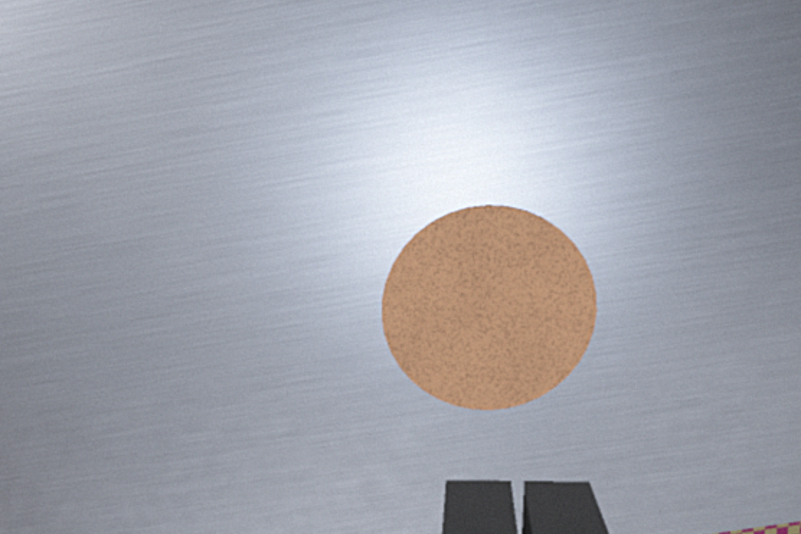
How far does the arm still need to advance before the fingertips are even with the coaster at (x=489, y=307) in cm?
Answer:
14.2 cm
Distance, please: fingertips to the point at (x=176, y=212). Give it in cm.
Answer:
20.4 cm
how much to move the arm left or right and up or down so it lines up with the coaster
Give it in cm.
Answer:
left 0.0 cm and up 0.3 cm
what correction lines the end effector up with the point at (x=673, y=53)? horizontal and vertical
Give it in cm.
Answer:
right 7.4 cm and up 11.1 cm
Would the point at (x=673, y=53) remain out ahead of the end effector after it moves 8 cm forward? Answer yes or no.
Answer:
yes
